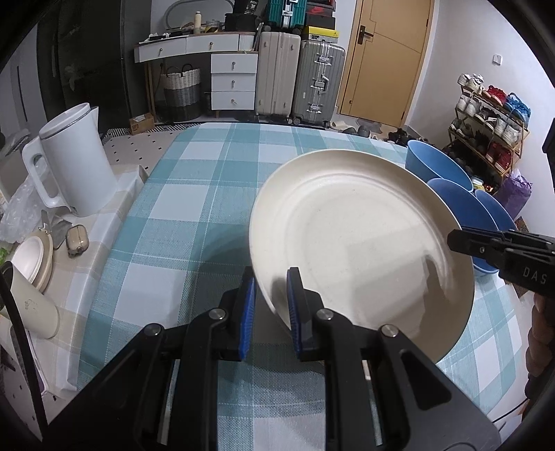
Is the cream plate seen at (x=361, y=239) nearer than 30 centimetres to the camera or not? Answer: yes
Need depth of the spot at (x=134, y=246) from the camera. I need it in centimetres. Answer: approximately 25.8 centimetres
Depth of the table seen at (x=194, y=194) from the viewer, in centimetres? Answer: approximately 34.4 centimetres
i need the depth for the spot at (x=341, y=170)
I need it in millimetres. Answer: approximately 206 millimetres
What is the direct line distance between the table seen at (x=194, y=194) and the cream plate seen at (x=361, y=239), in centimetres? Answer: approximately 27.7 centimetres
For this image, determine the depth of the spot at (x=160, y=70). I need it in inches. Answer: approximately 63.1 inches
